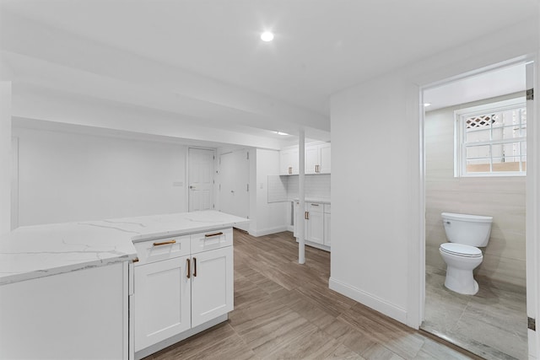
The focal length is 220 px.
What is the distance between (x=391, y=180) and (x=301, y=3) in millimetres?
1619

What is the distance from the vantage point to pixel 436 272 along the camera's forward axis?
2.98 metres

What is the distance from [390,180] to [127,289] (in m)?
2.16

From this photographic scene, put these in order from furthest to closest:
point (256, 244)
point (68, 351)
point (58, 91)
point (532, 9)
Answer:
point (256, 244) > point (58, 91) > point (532, 9) > point (68, 351)

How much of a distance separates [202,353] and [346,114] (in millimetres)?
2593

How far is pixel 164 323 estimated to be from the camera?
163 centimetres

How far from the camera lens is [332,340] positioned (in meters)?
1.76

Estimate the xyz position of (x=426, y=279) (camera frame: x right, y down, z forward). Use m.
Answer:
(2.02, 1.29, 2.82)

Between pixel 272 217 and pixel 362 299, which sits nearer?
pixel 362 299

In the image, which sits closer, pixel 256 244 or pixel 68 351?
pixel 68 351

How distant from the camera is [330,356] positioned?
160cm

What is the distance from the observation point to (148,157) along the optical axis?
15.3 ft

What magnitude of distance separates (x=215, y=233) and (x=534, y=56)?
2592 millimetres

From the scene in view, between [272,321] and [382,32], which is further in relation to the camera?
[272,321]

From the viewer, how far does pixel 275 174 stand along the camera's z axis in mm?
5441

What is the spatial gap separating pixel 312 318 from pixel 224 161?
4.55 meters

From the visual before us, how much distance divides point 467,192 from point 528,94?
1658 millimetres

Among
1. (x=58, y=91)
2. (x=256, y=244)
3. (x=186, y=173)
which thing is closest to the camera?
(x=58, y=91)

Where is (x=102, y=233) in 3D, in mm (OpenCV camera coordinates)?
(-1117, 355, 1457)

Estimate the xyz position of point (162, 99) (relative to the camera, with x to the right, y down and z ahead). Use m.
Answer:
(-1.32, -0.98, 2.68)

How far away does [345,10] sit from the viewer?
1340 mm

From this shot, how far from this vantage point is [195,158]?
218 inches

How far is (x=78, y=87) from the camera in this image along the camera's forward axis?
2311 millimetres
